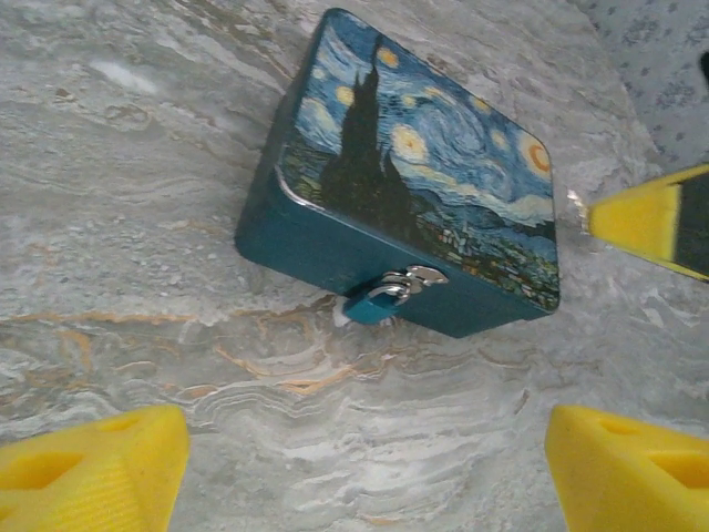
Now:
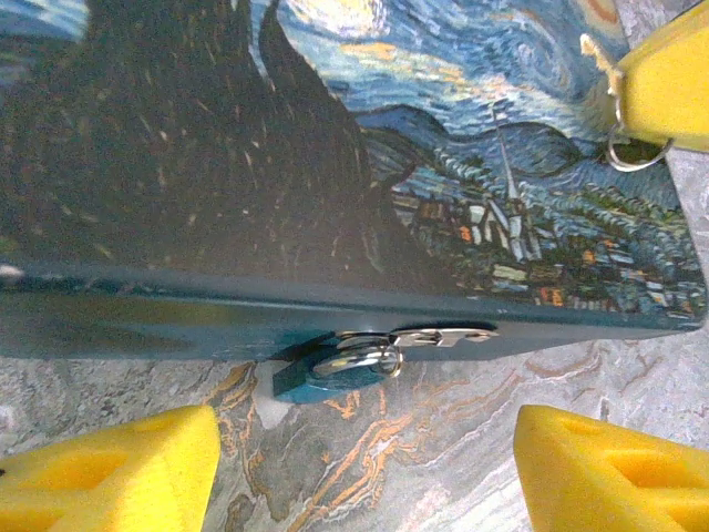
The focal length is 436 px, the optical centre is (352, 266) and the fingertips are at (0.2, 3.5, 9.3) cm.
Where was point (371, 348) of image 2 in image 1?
[395, 284]
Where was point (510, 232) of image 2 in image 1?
[459, 243]
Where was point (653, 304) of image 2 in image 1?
[522, 293]
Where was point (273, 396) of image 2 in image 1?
[342, 312]
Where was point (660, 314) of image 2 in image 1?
[525, 298]
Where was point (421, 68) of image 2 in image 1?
[437, 177]
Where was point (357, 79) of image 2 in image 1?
[412, 177]
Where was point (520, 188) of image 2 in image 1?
[468, 229]
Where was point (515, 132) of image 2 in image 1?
[473, 208]
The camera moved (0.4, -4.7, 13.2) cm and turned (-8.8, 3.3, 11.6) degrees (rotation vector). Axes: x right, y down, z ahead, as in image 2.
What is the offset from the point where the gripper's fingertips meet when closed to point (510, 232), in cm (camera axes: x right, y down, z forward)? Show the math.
In image 1: (459, 243)
Lens distortion: small
Without the rotation = (459, 243) rotated by (8.8, -3.3, -11.6) degrees = (421, 157)
Parallax in x = 421 − 510 = -89 px
Pixels from centre = 421 − 352 = 69 px
Depth = (focal length × move right − pixels from centre × move ahead) / parallax = (436 × 0.4 − 69 × 13.2) / (-89) = (174.4 − 910.8) / (-89) = -736.4 / (-89) = 8.3 cm
Right of the camera = (x − centre x) × depth / focal length = (510 − 352) × 8.3 / 436 = 3.0 cm
Down from the camera = (y − centre y) × depth / focal length = (232 − 266) × 8.3 / 436 = -0.6 cm
Offset = (right, down, depth) − fingertips = (3.0, -0.6, 8.3) − (0.2, 3.5, 9.3) = (2.8, -4.1, -1.0) cm
Between the fingers? no
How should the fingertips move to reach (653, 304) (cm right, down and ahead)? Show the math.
In image 1: (522, 293)
Lens distortion: small
Without the rotation = (522, 293) rotated by (8.8, -3.3, -11.6) degrees = (490, 195)
Parallax in x = 490 − 653 = -163 px
Pixels from centre = 490 − 352 = 138 px
Depth = (focal length × move right − pixels from centre × move ahead) / parallax = (436 × 0.4 − 138 × 13.2) / (-163) = (174.4 − 1821.6) / (-163) = -1647.2 / (-163) = 10.1 cm
Right of the camera = (x − centre x) × depth / focal length = (653 − 352) × 10.1 / 436 = 7.0 cm
Down from the camera = (y − centre y) × depth / focal length = (304 − 266) × 10.1 / 436 = 0.9 cm
Offset = (right, down, depth) − fingertips = (7.0, 0.9, 10.1) − (0.2, 3.5, 9.3) = (6.8, -2.6, 0.8) cm
Between the fingers? no
